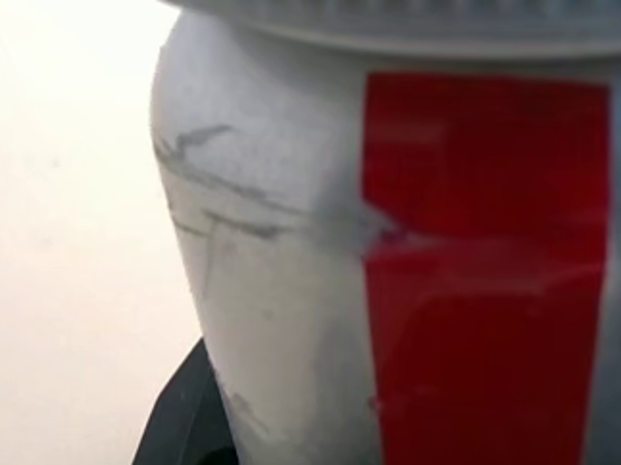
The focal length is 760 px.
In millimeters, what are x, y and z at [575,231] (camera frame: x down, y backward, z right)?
(0, -52, 19)

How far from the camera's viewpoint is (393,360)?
6.0 cm

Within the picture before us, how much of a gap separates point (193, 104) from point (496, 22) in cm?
2.6

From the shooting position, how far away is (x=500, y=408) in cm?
6.0

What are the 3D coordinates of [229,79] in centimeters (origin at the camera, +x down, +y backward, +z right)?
(-1.2, -6.1, -0.6)

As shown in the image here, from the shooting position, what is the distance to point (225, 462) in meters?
0.09

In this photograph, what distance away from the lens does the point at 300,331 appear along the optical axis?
6.3cm

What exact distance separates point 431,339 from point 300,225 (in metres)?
0.01

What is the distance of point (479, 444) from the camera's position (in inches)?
2.44

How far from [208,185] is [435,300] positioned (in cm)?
2.0

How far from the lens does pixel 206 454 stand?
83 mm

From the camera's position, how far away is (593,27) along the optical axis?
4.8cm

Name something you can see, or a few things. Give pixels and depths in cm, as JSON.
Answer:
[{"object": "bottle", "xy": [268, 268], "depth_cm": 6.1}]

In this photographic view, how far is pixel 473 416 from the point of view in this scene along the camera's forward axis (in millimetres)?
61
